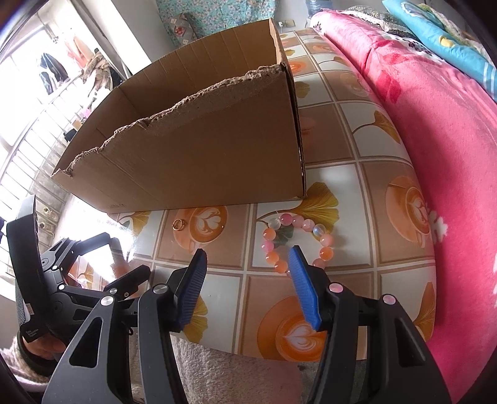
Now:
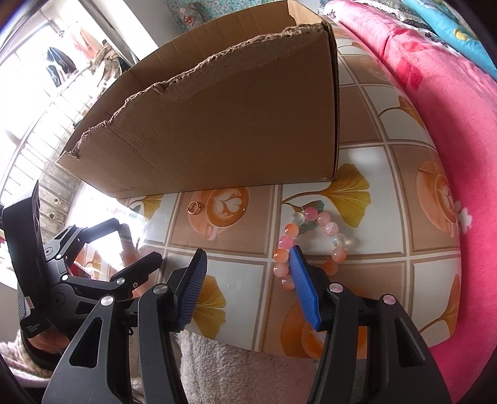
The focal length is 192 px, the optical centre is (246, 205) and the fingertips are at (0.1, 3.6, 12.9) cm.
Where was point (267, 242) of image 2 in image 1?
[243, 256]
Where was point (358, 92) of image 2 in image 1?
[334, 110]
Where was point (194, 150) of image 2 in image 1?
[175, 177]
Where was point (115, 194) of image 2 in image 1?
[106, 209]
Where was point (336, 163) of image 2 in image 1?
[304, 185]
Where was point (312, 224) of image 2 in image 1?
[282, 239]
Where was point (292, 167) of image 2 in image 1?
[263, 189]
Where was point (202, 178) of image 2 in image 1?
[185, 198]
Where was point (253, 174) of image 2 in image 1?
[229, 195]
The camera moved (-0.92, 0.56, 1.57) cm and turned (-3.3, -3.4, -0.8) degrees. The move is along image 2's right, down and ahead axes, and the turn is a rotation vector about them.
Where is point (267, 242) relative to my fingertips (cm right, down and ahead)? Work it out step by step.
In image 1: (243, 256)
Lens distortion: too large to triangulate
Estimated depth ≈ 13.4 cm
Right of the camera = (x - centre x) · depth / focal length = (267 - 246) · 13.4 / 192 = 1.5 cm
Down from the camera = (y - centre y) · depth / focal length = (242 - 205) · 13.4 / 192 = 2.6 cm
Offset = (right, down, depth) - fingertips = (1.5, 2.6, 13.4) - (0.1, 3.6, 12.9) = (1.4, -1.0, 0.5) cm
Would closing now pinch that exact spot? maybe
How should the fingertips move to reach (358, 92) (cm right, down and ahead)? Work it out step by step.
In image 1: (334, 110)
Lens distortion: too large to triangulate
Estimated depth ≈ 15.7 cm
Right of the camera ≈ 12.4 cm
Down from the camera ≈ -12.5 cm
Offset = (right, down, depth) - fingertips = (12.4, -12.5, 15.7) - (0.1, 3.6, 12.9) = (12.3, -16.1, 2.8) cm
Would closing now pinch that exact spot? no
